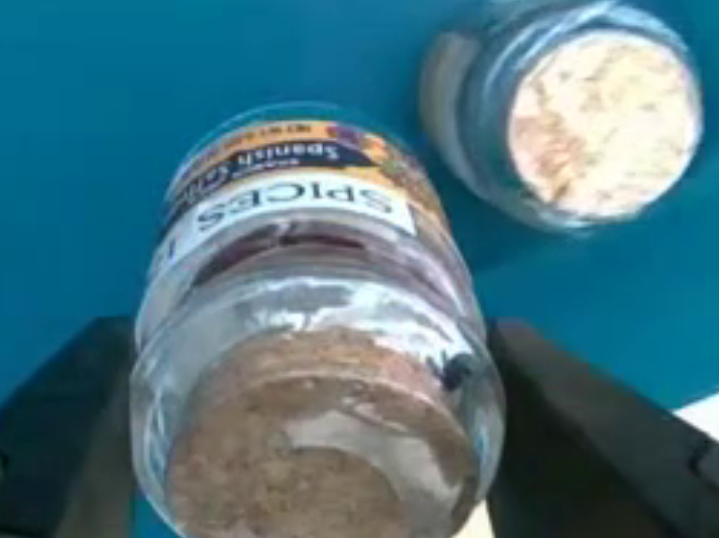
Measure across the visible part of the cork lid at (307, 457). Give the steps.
Actual size: about 2.9 cm
Edge pixels: (191, 406), (462, 525)
Apparent size = sqrt((462 - 191)^2 + (525 - 406)^2) = 296 px
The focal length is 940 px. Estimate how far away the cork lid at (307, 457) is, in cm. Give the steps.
Distance from the camera = focal length * actual size / apparent size = 940 * 2.9 / 296 = 9.2 cm
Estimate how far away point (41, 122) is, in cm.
21.4
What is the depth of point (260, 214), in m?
0.103
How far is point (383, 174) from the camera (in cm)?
11.3
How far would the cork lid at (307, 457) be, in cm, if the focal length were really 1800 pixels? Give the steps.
Distance from the camera = focal length * actual size / apparent size = 1800 * 2.9 / 296 = 17.6 cm
